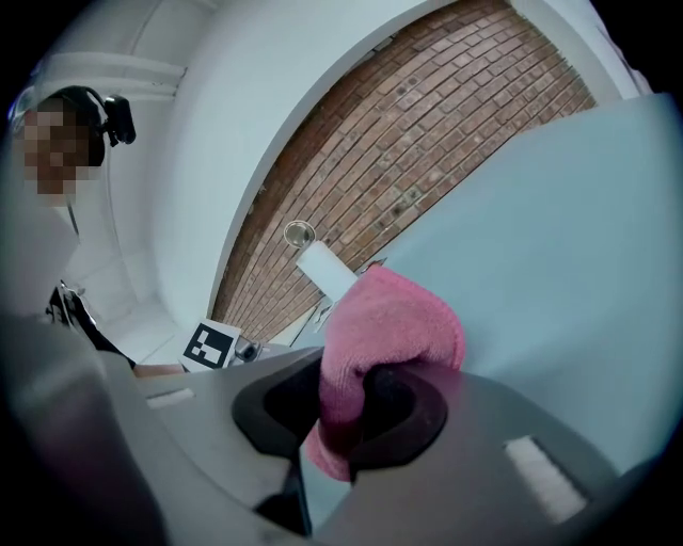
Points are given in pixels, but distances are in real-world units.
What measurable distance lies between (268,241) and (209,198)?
0.466 meters

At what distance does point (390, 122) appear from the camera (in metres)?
0.499

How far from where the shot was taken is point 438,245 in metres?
0.318

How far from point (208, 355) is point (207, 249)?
1180 mm

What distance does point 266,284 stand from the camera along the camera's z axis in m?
1.082

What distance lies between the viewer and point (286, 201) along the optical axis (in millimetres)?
775

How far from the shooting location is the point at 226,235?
0.828 m

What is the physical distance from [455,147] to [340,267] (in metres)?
0.658

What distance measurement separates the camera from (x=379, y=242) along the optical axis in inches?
28.39

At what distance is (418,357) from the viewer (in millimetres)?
74

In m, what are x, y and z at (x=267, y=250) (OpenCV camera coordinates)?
(-0.482, -0.119, 0.950)

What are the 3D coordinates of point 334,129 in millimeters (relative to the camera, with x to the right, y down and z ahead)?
(-42, -604, 569)

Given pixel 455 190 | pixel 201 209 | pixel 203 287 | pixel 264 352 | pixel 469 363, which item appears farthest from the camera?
pixel 203 287

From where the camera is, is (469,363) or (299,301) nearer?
(469,363)

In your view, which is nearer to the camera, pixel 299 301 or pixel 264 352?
pixel 264 352

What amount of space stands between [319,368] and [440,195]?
2.355 feet

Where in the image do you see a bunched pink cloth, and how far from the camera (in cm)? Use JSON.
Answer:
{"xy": [396, 320], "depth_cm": 8.3}

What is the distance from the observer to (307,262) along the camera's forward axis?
571 mm
